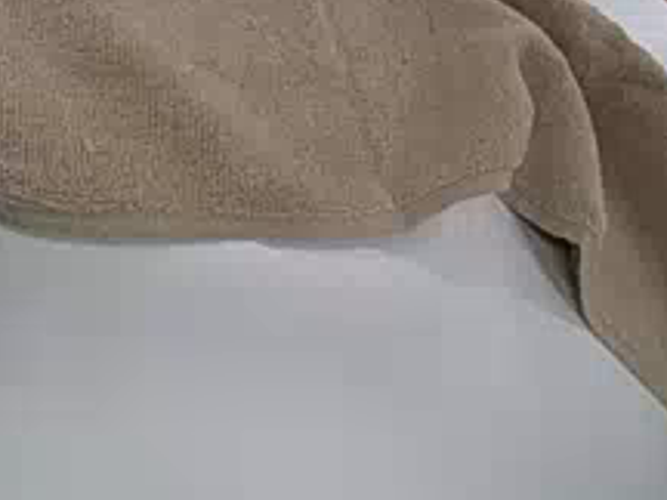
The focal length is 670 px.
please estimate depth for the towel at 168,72 22.2 cm from the camera.
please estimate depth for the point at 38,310 18.2 cm from the camera.
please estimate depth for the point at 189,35 24.2 cm from the camera.
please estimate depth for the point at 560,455 30.7 cm from the camera.
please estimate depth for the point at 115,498 18.2 cm from the camera.
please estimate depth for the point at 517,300 32.3 cm from the camera.
